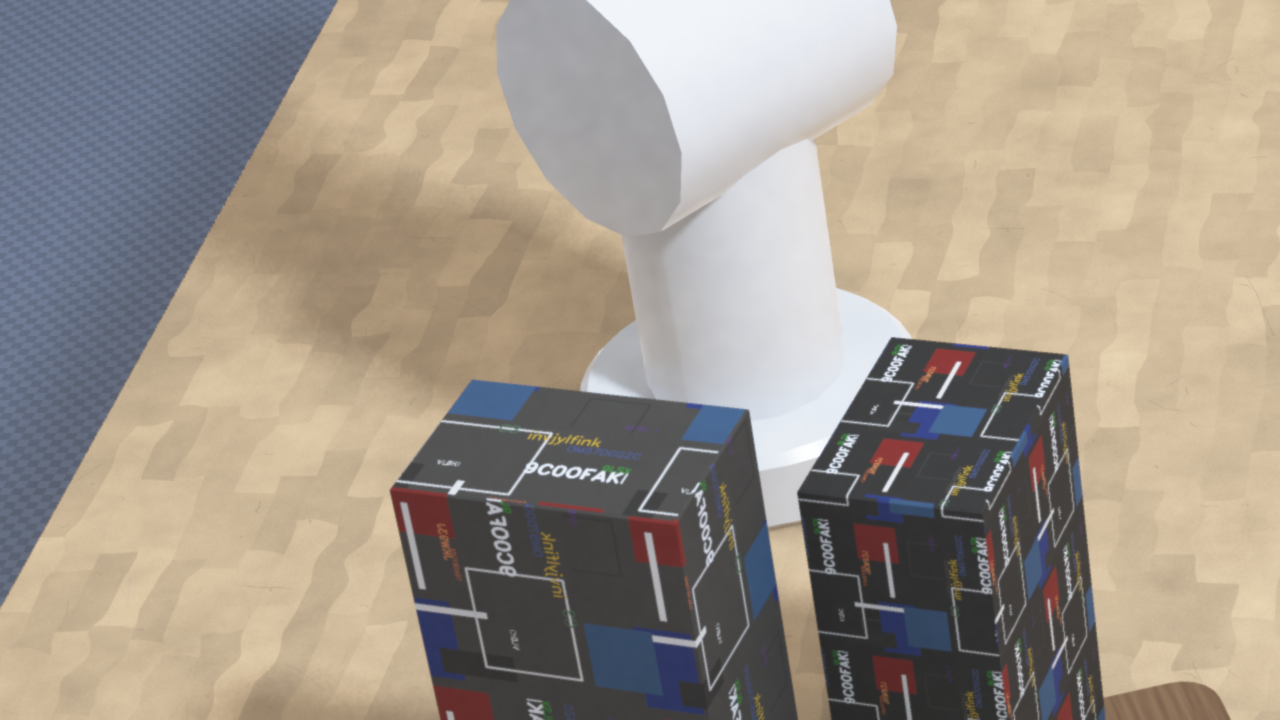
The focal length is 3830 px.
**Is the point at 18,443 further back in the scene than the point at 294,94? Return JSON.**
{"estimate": true}

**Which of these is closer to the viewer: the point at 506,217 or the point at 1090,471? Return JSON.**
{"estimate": "point at 1090,471"}

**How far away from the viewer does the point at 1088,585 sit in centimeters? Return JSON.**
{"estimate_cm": 135}

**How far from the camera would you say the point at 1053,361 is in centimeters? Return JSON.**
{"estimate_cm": 130}

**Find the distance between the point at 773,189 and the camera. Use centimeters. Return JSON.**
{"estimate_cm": 147}

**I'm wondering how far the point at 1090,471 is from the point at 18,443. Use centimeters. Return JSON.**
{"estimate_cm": 157}

